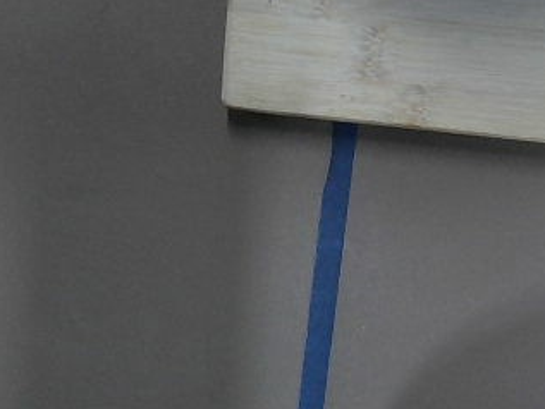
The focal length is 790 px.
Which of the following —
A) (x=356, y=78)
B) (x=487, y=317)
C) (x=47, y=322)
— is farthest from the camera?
(x=47, y=322)

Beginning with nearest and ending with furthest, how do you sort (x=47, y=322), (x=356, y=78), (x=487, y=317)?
(x=356, y=78), (x=487, y=317), (x=47, y=322)

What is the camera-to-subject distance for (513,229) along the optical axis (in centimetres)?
28.8

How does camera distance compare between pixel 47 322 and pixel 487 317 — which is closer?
pixel 487 317

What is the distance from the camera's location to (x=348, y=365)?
0.309 meters

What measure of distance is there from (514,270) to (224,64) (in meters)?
0.131

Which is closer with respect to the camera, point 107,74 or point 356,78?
point 356,78

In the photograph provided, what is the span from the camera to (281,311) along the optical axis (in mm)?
308

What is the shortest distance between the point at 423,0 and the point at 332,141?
0.202 ft

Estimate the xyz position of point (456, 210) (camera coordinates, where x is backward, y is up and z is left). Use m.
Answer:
(-0.290, -0.002, -0.068)

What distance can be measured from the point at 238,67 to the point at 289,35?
0.070ft

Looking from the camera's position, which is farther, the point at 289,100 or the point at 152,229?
the point at 152,229

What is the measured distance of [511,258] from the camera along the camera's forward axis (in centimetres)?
29.1

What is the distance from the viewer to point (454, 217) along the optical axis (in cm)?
29.0

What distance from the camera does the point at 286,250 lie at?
303 millimetres

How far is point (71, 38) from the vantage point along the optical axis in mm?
297

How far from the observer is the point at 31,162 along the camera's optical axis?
30.9cm

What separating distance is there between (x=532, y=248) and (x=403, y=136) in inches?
2.50

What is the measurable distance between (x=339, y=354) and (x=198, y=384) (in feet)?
0.184

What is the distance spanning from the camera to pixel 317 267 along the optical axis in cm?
30.2

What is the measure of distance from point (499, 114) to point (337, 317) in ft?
0.323

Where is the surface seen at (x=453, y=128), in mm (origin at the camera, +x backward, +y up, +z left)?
(-271, 26, -63)

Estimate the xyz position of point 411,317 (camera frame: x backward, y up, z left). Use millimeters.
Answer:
(-301, -42, -53)
